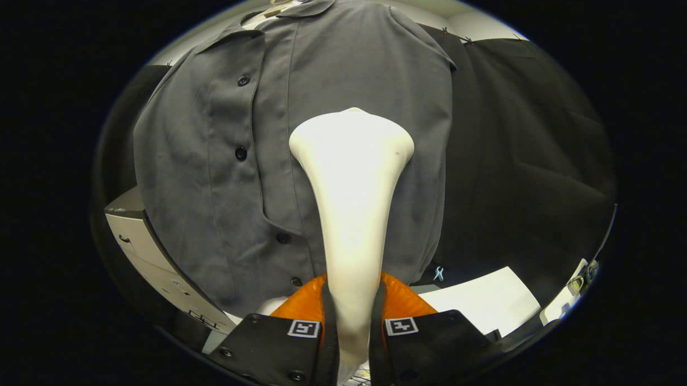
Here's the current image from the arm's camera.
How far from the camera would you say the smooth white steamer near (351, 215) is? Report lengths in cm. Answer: The smooth white steamer near (351, 215) sits about 11.5 centimetres away.
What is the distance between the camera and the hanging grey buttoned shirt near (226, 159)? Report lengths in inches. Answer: That's 6.5 inches.
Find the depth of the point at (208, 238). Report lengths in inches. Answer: 7.2 inches from the camera.
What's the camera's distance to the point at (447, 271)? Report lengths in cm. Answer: About 108.8 centimetres from the camera.
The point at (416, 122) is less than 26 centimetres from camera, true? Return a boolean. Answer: True
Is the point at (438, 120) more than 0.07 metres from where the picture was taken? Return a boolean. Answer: True
